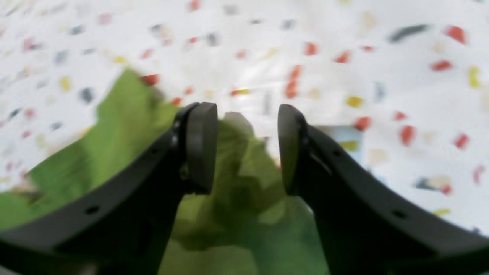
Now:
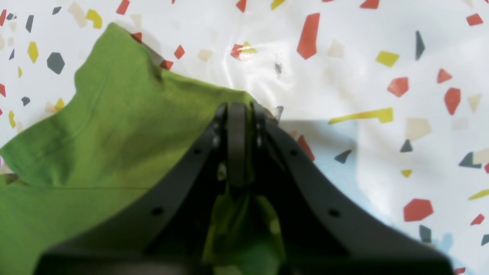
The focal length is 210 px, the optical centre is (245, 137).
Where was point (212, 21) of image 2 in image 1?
[216, 67]
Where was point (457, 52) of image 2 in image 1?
[410, 98]
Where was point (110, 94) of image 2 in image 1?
[132, 124]
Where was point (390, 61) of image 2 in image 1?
[356, 104]
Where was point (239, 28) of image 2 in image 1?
[237, 73]
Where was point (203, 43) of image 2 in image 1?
[208, 84]
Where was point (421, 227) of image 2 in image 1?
hidden
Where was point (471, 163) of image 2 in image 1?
[425, 187]
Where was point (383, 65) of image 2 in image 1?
[351, 106]
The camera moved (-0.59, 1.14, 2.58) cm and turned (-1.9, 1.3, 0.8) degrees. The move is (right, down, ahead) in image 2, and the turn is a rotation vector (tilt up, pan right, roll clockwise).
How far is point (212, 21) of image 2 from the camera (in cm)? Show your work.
In image 1: (216, 67)
Lens distortion: small
Without the rotation = (216, 67) rotated by (1.9, -1.3, -0.8) degrees = (210, 59)
Shift in y = 59 - 21 = 38 px
Pixels from centre = 59 - 137 = -78 px
Depth = (focal length * move down - pixels from centre * move ahead) / shift = (210 * 1.14 - (-78) * 2.58) / 38 = (239.4 - (-201.24)) / 38 = 440.64 / 38 = 11.6 cm
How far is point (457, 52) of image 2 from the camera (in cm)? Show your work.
In image 1: (410, 98)
Lens distortion: small
Without the rotation = (410, 98) rotated by (1.9, -1.3, -0.8) degrees = (403, 89)
Shift in x = 403 - 457 = -54 px
Pixels from centre = 403 - 245 = 158 px
Depth = (focal length * move right - pixels from centre * move ahead) / shift = (210 * (-0.59) - 158 * 2.58) / (-54) = (-123.9 - 407.64) / (-54) = -531.54 / (-54) = 9.8 cm
